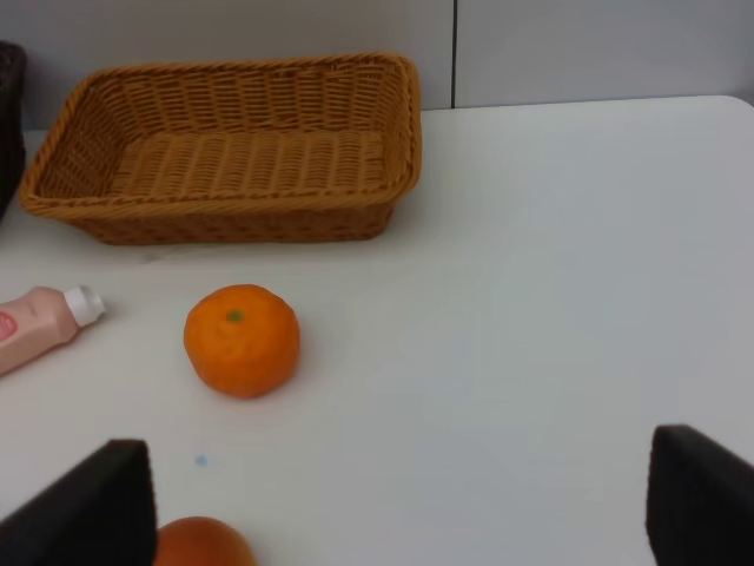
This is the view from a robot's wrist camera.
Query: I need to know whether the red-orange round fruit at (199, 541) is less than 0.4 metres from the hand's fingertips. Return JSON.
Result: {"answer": true}
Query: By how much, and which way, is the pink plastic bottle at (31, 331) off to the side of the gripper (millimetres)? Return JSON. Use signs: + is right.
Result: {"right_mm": -230}
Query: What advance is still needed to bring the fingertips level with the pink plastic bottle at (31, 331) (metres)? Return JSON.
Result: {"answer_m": 0.325}
